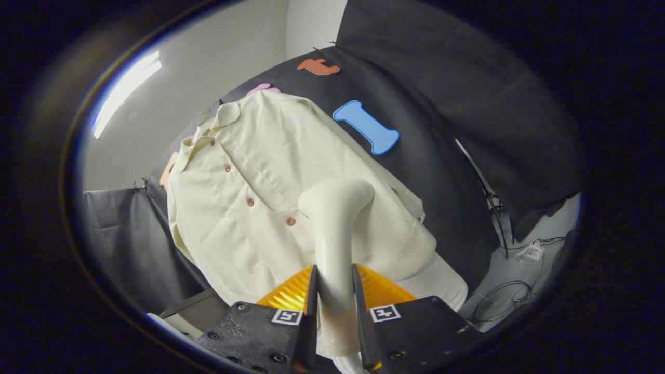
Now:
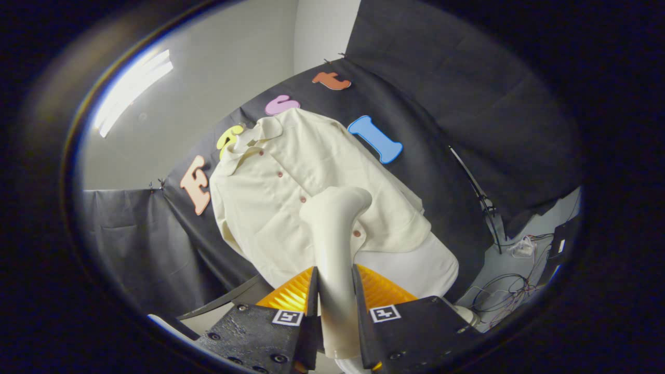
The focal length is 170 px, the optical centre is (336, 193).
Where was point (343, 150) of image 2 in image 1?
[309, 133]
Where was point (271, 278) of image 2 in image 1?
[222, 294]
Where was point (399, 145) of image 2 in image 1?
[395, 133]
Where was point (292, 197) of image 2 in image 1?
[239, 198]
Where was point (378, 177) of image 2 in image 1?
[359, 169]
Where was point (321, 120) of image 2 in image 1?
[287, 99]
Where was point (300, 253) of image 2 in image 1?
[248, 271]
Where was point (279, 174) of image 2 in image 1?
[227, 169]
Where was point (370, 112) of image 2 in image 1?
[360, 98]
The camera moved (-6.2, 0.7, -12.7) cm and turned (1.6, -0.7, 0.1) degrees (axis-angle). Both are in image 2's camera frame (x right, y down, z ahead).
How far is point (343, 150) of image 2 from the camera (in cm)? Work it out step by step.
Same point in image 1: (309, 133)
Lens distortion: too large to triangulate
Estimated depth ≈ 41.1 cm
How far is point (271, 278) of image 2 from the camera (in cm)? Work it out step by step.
Same point in image 1: (222, 294)
Lens distortion: too large to triangulate
Estimated depth ≈ 33.5 cm
